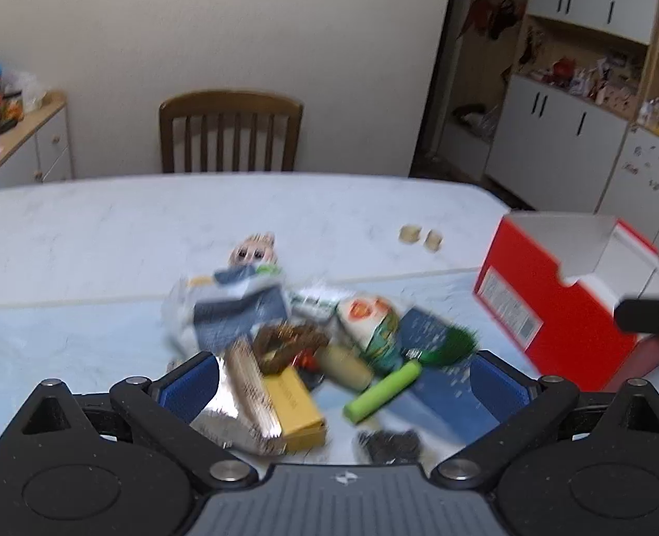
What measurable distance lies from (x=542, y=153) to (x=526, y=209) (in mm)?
475

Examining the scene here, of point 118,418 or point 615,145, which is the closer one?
point 118,418

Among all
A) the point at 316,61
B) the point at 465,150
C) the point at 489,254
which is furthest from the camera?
the point at 465,150

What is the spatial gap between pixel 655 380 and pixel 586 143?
204.2 centimetres

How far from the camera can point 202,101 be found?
1069 mm

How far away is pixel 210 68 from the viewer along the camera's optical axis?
1.086m

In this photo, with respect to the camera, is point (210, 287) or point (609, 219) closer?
point (210, 287)

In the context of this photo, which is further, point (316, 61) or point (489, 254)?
point (316, 61)

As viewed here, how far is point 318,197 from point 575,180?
2064mm

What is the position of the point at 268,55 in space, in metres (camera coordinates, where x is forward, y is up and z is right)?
(1.126, 0.687, -0.203)

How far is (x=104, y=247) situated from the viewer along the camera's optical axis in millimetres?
434

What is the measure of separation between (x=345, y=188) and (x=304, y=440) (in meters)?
0.481

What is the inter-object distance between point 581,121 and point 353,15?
5.238 ft

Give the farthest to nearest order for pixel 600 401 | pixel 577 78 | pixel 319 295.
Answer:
1. pixel 577 78
2. pixel 319 295
3. pixel 600 401

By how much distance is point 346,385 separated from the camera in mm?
319

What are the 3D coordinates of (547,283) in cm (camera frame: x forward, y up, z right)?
(34.7, -1.6, 21.8)

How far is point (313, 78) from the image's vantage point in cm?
122.1

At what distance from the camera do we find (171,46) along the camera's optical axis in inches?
39.24

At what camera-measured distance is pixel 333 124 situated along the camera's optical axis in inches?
53.18

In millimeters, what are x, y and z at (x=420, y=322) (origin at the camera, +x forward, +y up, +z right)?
(408, -59, 97)

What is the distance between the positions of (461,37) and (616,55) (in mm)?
1325

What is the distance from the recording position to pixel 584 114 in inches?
71.73

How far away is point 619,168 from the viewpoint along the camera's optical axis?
1.663 meters
